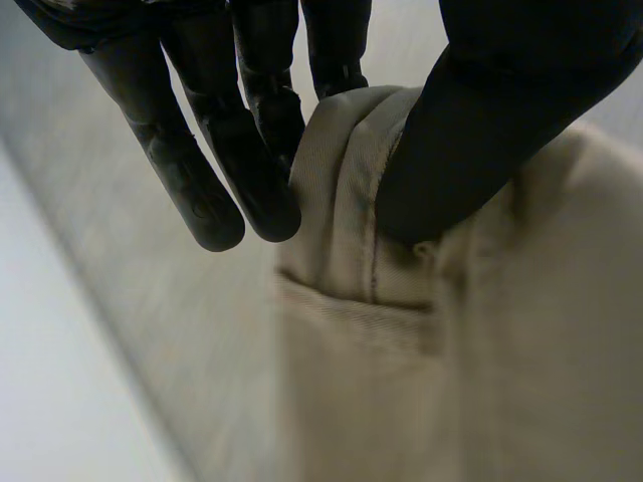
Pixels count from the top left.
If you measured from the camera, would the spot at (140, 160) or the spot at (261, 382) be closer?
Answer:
the spot at (261, 382)
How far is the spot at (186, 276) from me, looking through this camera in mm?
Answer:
roughly 705 mm
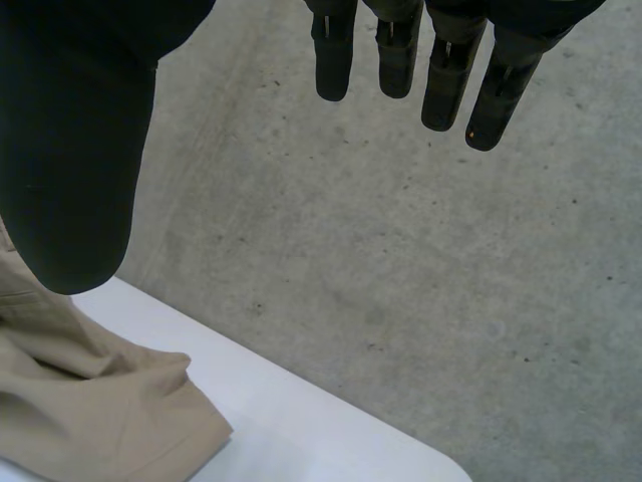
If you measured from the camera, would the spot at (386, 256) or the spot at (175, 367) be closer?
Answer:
the spot at (175, 367)
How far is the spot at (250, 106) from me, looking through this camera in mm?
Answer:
roughly 647 mm
